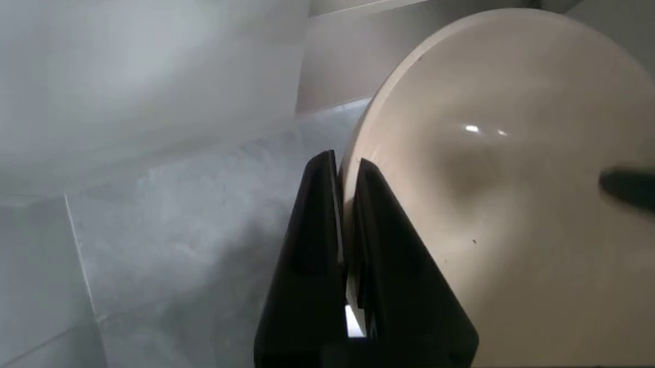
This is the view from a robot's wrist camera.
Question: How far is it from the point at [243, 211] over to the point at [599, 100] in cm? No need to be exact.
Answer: approx. 61 centimetres

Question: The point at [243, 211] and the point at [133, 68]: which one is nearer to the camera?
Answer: the point at [133, 68]

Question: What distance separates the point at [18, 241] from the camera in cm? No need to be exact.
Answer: approx. 51 centimetres

